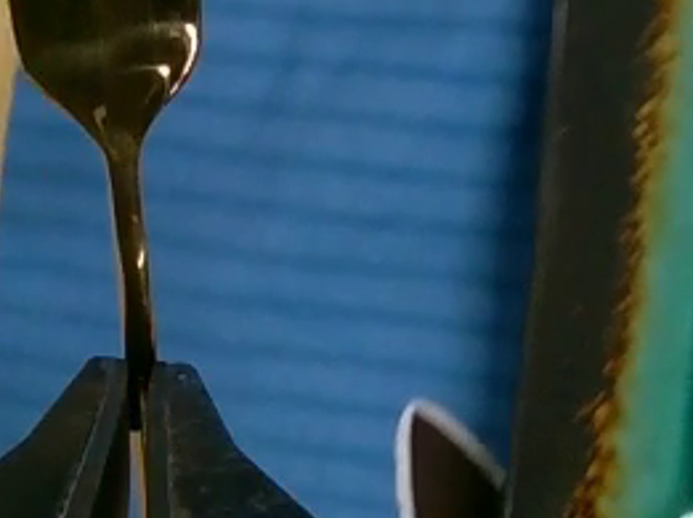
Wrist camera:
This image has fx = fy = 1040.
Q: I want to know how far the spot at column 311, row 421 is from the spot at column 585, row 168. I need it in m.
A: 0.086 m.
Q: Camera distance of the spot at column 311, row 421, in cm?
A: 25.5 cm.
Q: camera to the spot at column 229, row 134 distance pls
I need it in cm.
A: 24.9 cm.
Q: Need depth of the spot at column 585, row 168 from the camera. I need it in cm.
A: 23.1 cm.
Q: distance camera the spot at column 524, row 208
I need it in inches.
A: 9.7 in.
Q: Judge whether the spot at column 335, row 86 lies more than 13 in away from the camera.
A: No.
